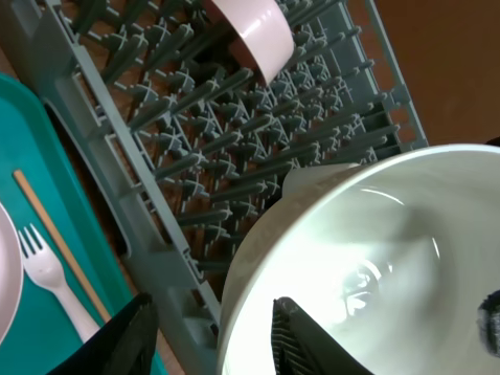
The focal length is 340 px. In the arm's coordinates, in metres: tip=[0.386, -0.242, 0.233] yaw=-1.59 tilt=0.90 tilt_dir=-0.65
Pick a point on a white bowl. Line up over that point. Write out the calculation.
White bowl: pixel (394, 241)
Where the gripper would land: (46, 280)
Offset right in the picture ≈ 0.082 m
Offset up in the picture ≈ 0.024 m
Picture right, in the arm's axes = (cos(yaw), sin(yaw)) = (cos(-1.59), sin(-1.59)) = (-0.019, -1.000)
Picture up, in the arm's axes = (-sin(yaw), cos(yaw)) = (1.000, -0.019)
Move = offset right × picture right + offset up × picture up = 0.082 × (-0.019, -1.000) + 0.024 × (1.000, -0.019) = (0.022, -0.082) m
New position = tip + move = (0.386, -0.242) + (0.022, -0.082) = (0.408, -0.324) m
Length of the move = √(0.022² + (-0.082)²) = 0.085 m
Lined up before the move (within 0.02 m)? 0.085 ≥ 0.02, so no
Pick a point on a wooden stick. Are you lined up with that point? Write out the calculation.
Wooden stick: pixel (18, 174)
Where the gripper would land: (46, 280)
Offset right in the picture ≈ -0.032 m
Offset up in the picture ≈ 0.084 m
Picture right, in the arm's axes = (cos(yaw), sin(yaw)) = (cos(-1.59), sin(-1.59)) = (-0.019, -1.000)
Picture up, in the arm's axes = (-sin(yaw), cos(yaw)) = (1.000, -0.019)
Move = offset right × picture right + offset up × picture up = -0.032 × (-0.019, -1.000) + 0.084 × (1.000, -0.019) = (0.085, 0.030) m
New position = tip + move = (0.386, -0.242) + (0.085, 0.030) = (0.471, -0.212) m
Length of the move = √(0.085² + 0.030²) = 0.090 m
Lined up (within 0.02 m)? 0.090 ≥ 0.02, so no
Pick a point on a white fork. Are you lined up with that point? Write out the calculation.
White fork: pixel (43, 267)
Where the gripper would land: (46, 280)
Offset right in the picture ≈ -0.004 m
Offset up in the picture ≈ 0.011 m
Picture right, in the arm's axes = (cos(yaw), sin(yaw)) = (cos(-1.59), sin(-1.59)) = (-0.019, -1.000)
Picture up, in the arm's axes = (-sin(yaw), cos(yaw)) = (1.000, -0.019)
Move = offset right × picture right + offset up × picture up = -0.004 × (-0.019, -1.000) + 0.011 × (1.000, -0.019) = (0.011, 0.004) m
New position = tip + move = (0.386, -0.242) + (0.011, 0.004) = (0.397, -0.238) m
Length of the move = √(0.011² + 0.004²) = 0.012 m
Lined up (within 0.02 m)? 0.012 < 0.02, so yes
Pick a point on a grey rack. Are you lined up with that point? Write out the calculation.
Grey rack: pixel (189, 158)
Where the gripper would land: (46, 280)
Offset right in the picture ≈ 0.086 m
Offset up in the picture ≈ 0.103 m
Picture right, in the arm's axes = (cos(yaw), sin(yaw)) = (cos(-1.59), sin(-1.59)) = (-0.019, -1.000)
Picture up, in the arm's axes = (-sin(yaw), cos(yaw)) = (1.000, -0.019)
Move = offset right × picture right + offset up × picture up = 0.086 × (-0.019, -1.000) + 0.103 × (1.000, -0.019) = (0.101, -0.088) m
New position = tip + move = (0.386, -0.242) + (0.101, -0.088) = (0.487, -0.330) m
Length of the move = √(0.101² + (-0.088)²) = 0.134 m
Lined up (within 0.02 m)? 0.134 ≥ 0.02, so no
